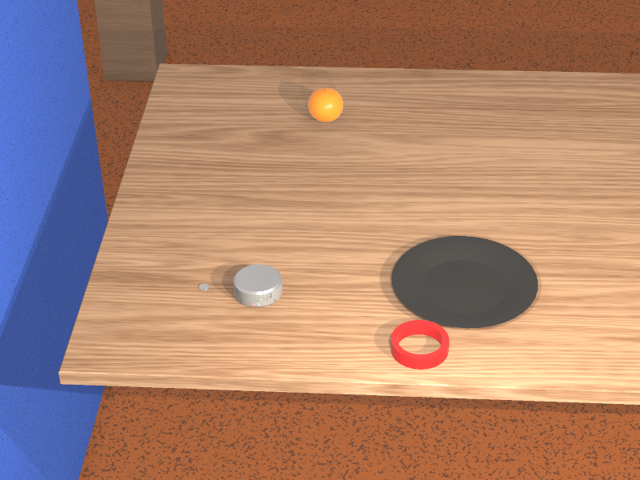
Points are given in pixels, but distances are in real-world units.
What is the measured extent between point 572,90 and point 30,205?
1.182 m

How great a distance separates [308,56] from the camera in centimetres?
459.0

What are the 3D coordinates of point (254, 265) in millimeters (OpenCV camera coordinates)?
(-116, 45, 2313)

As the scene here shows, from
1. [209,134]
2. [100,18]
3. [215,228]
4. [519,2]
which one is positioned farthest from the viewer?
[519,2]

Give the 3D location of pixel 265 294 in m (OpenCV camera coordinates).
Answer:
(-0.095, 0.095, 2.256)

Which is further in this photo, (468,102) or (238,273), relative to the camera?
(468,102)

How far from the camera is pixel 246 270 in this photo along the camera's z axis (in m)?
2.302

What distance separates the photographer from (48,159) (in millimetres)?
2692

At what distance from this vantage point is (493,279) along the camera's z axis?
232.0 centimetres

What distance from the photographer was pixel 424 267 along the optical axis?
234.5 centimetres

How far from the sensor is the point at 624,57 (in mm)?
4554

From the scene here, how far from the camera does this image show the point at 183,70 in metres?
2.932

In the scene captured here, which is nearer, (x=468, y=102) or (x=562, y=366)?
(x=562, y=366)

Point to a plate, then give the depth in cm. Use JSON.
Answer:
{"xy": [464, 282], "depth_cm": 231.6}

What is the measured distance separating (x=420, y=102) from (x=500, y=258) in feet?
1.883

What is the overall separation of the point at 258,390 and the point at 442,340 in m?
0.317

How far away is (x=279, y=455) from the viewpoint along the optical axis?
121.19 inches

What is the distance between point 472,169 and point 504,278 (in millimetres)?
354
